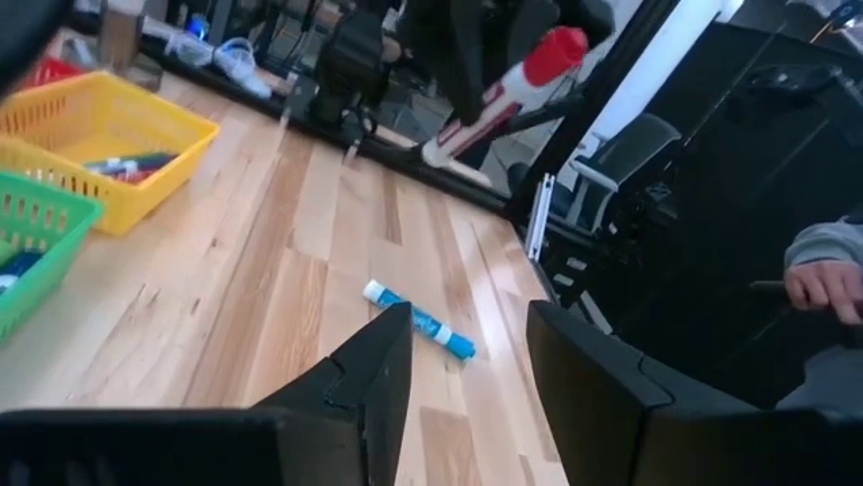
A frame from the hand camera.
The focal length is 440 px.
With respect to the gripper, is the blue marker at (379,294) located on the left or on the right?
Left
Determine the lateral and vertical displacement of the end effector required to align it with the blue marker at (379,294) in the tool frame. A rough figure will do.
Left: 6 centimetres; down: 13 centimetres
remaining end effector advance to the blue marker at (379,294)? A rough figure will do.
28 centimetres
